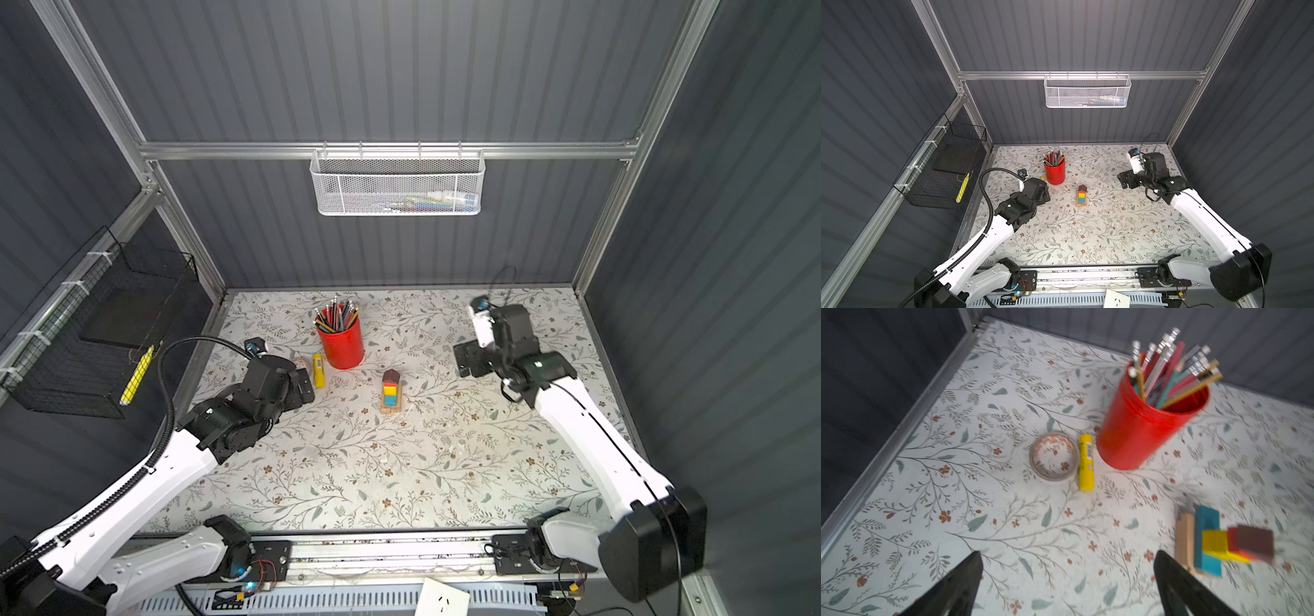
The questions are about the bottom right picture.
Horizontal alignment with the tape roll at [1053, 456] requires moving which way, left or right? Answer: left
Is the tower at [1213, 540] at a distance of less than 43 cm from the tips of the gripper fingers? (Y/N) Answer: Y
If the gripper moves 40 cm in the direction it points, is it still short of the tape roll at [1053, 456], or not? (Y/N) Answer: N
